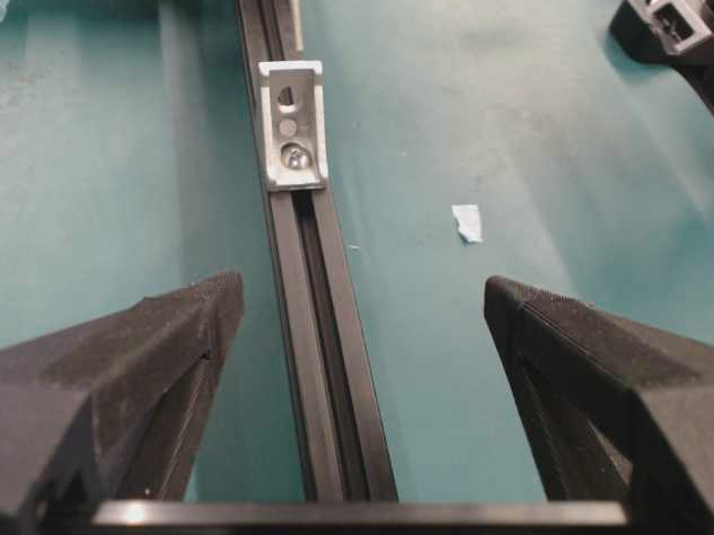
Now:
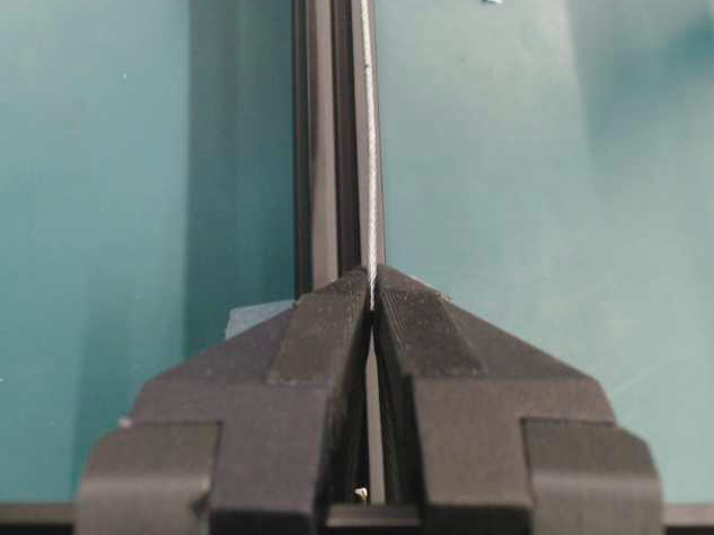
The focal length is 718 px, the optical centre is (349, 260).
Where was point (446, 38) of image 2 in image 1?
[437, 284]
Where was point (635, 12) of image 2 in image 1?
[619, 219]
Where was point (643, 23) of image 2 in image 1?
[629, 227]
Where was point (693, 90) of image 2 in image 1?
[700, 280]
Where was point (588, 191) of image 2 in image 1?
hidden
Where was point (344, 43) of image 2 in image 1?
[329, 315]
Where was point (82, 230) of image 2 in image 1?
out of view
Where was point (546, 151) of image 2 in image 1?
hidden
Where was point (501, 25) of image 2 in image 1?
[489, 260]
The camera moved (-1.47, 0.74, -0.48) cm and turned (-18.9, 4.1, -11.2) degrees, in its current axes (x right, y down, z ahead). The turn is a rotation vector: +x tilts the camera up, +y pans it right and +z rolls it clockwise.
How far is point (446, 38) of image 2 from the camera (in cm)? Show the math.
Same point in image 1: (437, 284)
Lens distortion: small
Corrected for the turn = (437, 284) rotated by (18.9, -4.1, 11.2) degrees = (405, 55)
Parallax in x = 405 - 446 = -41 px
Pixels from centre = 405 - 349 = 56 px
Depth = (focal length * move right - pixels from centre * move ahead) / parallax = (718 * (-1.47) - 56 * (-0.48)) / (-41) = (-1055.46 - (-26.88)) / (-41) = -1028.58 / (-41) = 25.1 cm
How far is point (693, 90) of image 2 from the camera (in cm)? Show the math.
Same point in image 1: (700, 280)
Lens distortion: small
Corrected for the turn = (700, 280) rotated by (18.9, -4.1, 11.2) degrees = (661, 106)
Parallax in x = 661 - 693 = -32 px
Pixels from centre = 661 - 349 = 312 px
Depth = (focal length * move right - pixels from centre * move ahead) / parallax = (718 * (-1.47) - 312 * (-0.48)) / (-32) = (-1055.46 - (-149.76)) / (-32) = -905.7 / (-32) = 28.3 cm
